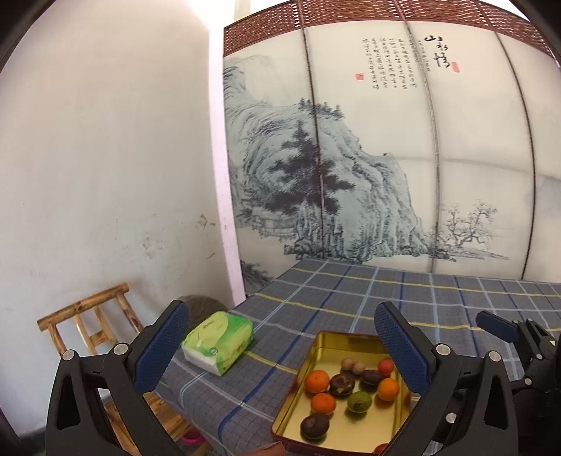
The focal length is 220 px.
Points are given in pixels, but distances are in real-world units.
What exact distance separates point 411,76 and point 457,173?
43.0cm

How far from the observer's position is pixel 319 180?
0.89 metres

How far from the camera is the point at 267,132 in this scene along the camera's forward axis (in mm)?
943

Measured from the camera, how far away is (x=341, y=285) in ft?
2.13

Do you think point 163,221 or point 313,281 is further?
point 163,221

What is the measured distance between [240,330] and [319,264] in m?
0.51

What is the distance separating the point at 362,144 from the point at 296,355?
76.2 cm

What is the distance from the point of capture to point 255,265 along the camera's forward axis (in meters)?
1.16

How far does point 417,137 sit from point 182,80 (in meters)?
1.11

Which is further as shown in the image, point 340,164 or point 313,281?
point 340,164

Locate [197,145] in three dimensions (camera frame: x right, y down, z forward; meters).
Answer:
(-0.422, -0.423, 1.010)

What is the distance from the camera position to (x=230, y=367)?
347mm

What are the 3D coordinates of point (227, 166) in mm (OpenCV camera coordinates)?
(-275, -319, 1088)

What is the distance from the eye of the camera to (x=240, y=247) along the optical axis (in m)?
1.18

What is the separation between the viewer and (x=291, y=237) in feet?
3.35

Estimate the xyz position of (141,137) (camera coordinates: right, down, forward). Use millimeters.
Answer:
(-597, -400, 748)

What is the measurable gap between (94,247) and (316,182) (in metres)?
0.95

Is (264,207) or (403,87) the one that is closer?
(403,87)

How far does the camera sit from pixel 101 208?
0.64 metres

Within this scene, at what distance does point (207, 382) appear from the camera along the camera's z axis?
305mm

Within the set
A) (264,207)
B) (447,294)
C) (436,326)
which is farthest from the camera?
(264,207)

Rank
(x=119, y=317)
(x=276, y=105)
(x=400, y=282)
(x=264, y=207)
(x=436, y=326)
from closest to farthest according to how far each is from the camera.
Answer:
(x=436, y=326)
(x=400, y=282)
(x=119, y=317)
(x=276, y=105)
(x=264, y=207)

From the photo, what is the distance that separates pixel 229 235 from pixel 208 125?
0.62 meters
